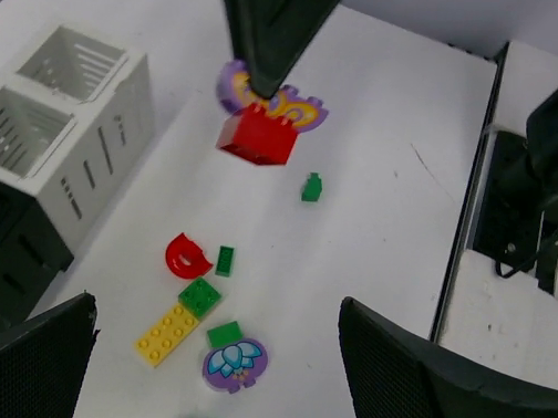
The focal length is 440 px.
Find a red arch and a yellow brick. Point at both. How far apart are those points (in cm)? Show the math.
Red arch: at (181, 253), depth ≈ 47.1 cm
Yellow brick: at (168, 333), depth ≈ 43.9 cm
Difference in the image plane ≈ 8.1 cm
Depth difference = 47.1 - 43.9 = 3.2 cm
Distance = √(difference in the image plane² + depth difference²) = √(8.1² + 3.2²) = 8.7 cm
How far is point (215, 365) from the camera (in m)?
0.409
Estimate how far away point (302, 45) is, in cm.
22.3
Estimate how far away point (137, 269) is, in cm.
47.3
